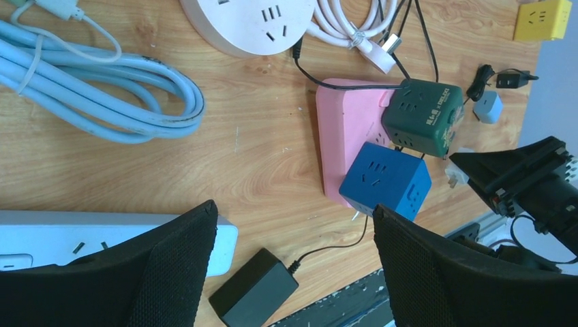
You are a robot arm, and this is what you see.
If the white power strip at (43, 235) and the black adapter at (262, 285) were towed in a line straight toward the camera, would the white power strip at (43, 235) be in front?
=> yes
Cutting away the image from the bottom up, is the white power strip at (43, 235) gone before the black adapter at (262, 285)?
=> no
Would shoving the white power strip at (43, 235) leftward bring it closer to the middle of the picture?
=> no
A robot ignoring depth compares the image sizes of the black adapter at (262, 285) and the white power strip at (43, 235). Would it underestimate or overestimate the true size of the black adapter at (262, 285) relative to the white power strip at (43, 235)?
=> underestimate
